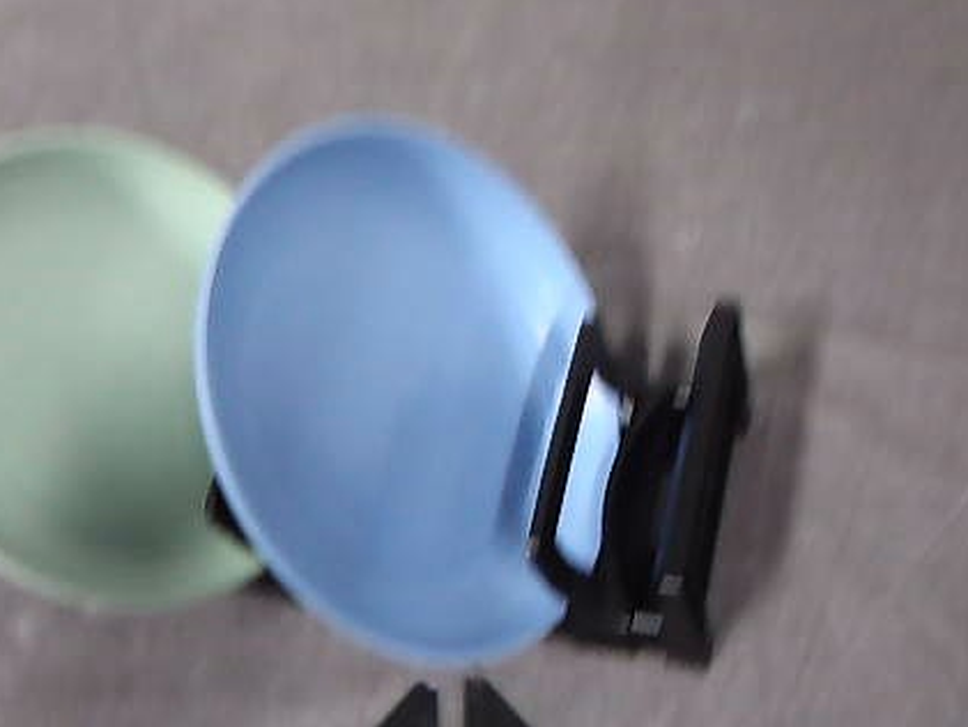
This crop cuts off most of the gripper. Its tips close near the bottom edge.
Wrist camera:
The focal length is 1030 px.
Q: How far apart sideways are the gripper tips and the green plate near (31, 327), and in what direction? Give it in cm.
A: left: 16.5
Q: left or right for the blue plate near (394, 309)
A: left
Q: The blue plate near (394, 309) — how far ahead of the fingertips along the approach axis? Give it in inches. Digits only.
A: 11.5
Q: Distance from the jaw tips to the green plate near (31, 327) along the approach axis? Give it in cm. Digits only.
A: 30.2
